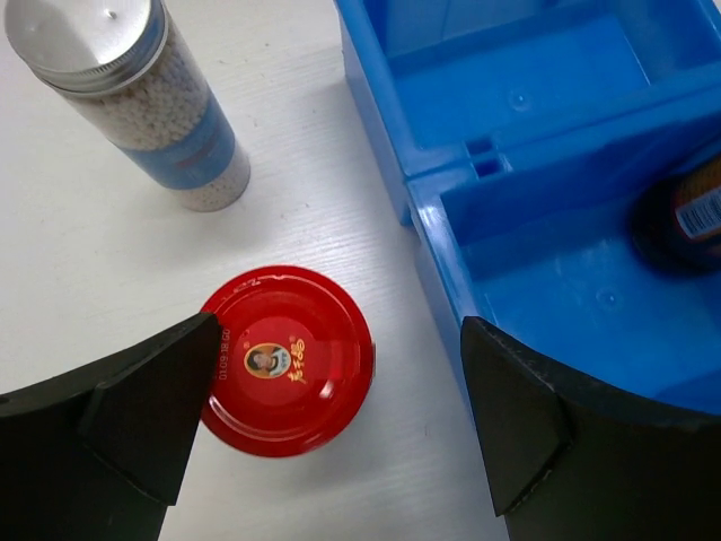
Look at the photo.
Query: What's the spatial distance between the spot at column 138, row 141 and the silver-lidded bottle at column 135, row 106?
Result: ~2.7 centimetres
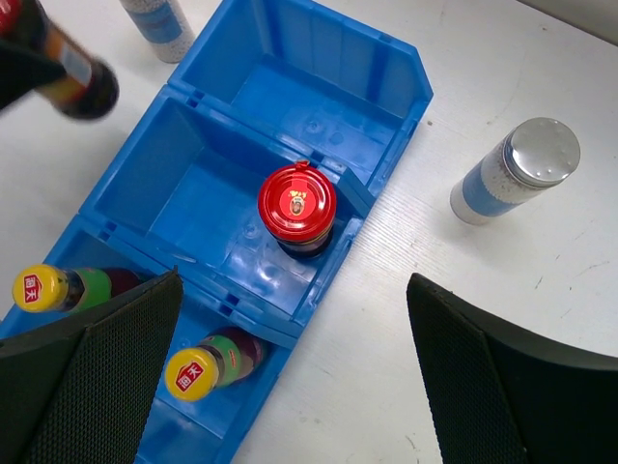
Query: What's the spatial distance between the spot at column 64, row 217 and the yellow-capped bottle at column 39, row 287?
Result: ~25.2 centimetres
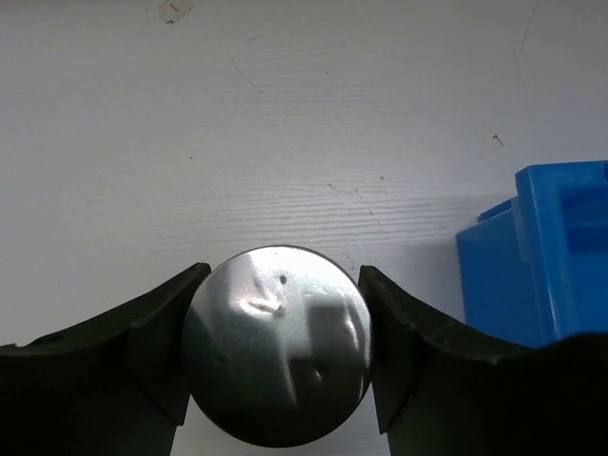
Query: What's the spatial distance between the silver-lidded bottle at column 275, row 370 and the table at column 285, row 114?
Result: ~21.3 centimetres
